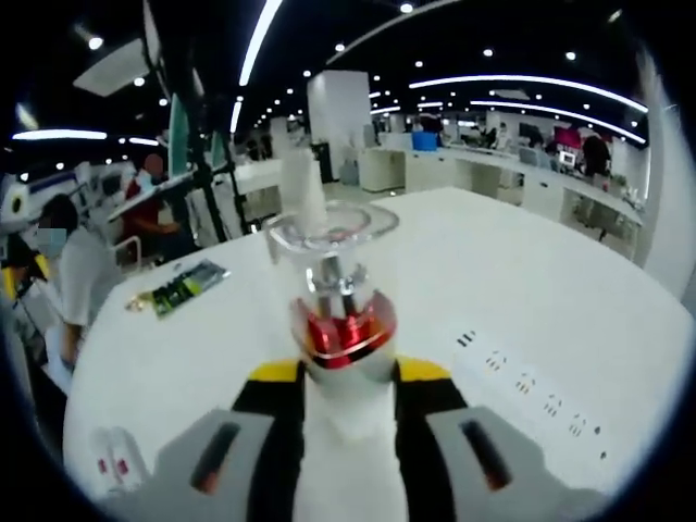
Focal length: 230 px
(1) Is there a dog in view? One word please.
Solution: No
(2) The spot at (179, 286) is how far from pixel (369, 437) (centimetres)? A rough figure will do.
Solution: 39 centimetres.
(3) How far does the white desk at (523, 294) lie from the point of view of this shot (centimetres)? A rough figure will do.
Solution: 24 centimetres.
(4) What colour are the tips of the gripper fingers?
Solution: The visible tips are yellow.
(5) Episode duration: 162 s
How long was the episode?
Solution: 162 s
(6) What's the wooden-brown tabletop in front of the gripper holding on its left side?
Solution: The tabletop is white, not brown, and a shiny green and dark packet lies on its left side.
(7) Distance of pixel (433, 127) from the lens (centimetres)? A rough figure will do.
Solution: 403 centimetres.
